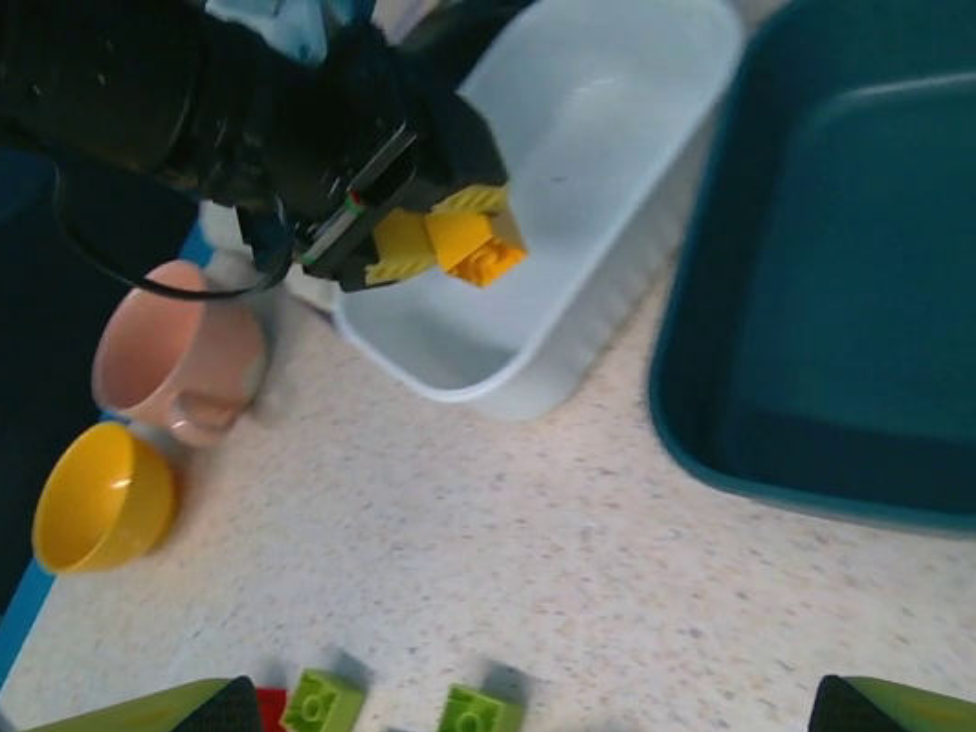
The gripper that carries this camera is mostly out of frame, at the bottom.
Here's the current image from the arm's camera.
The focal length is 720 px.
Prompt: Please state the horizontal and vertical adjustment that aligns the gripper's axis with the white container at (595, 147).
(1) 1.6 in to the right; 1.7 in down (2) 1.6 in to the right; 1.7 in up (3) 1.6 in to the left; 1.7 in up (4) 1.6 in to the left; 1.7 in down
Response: (2)

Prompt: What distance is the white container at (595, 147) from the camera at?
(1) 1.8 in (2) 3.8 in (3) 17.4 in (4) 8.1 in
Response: (3)

